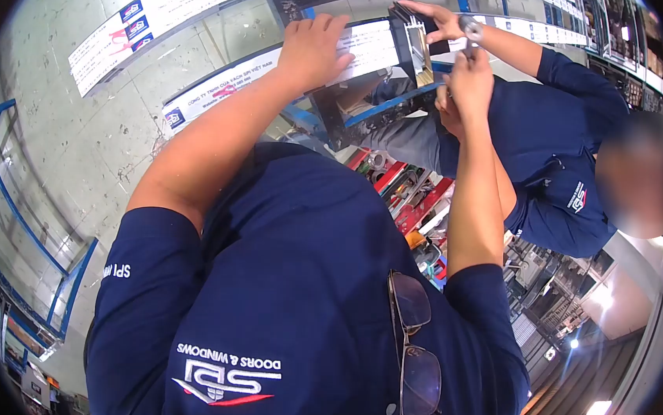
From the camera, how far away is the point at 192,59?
86.4 cm

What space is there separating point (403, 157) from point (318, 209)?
2.411 ft

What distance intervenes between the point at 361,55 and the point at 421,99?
25.4 cm

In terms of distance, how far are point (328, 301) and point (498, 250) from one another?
30.0cm

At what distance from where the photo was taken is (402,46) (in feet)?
1.29

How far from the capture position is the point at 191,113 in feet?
1.08

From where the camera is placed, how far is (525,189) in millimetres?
455

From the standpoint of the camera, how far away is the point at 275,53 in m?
0.34

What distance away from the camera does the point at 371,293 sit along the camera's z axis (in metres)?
0.20

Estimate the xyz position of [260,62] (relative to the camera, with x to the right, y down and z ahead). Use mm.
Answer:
(-119, -241, 336)

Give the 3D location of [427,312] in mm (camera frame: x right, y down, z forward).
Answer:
(79, 87, 173)

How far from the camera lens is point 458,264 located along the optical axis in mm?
329

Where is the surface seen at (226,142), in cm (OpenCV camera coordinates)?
(-11.5, -7.1, 23.8)

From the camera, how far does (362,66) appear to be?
0.41 meters

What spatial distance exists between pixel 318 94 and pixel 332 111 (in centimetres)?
4.9

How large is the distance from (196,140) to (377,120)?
43.4 centimetres

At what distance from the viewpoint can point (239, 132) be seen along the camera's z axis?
250mm
